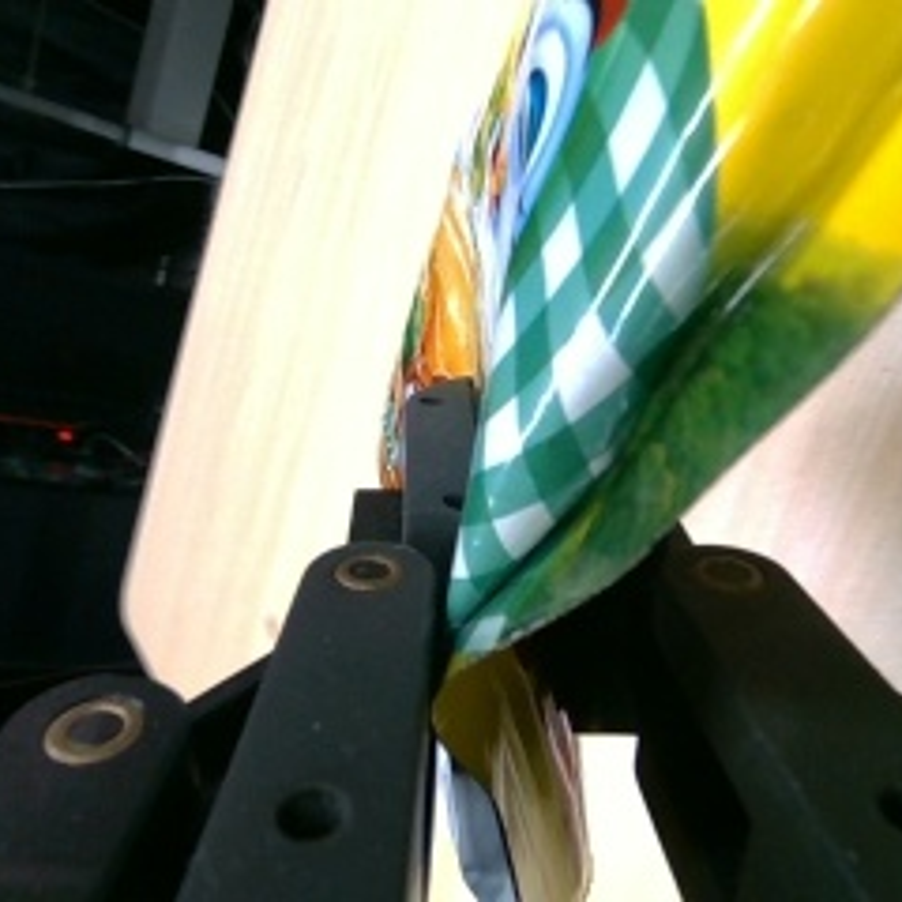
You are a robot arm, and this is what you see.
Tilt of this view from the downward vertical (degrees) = 51 deg
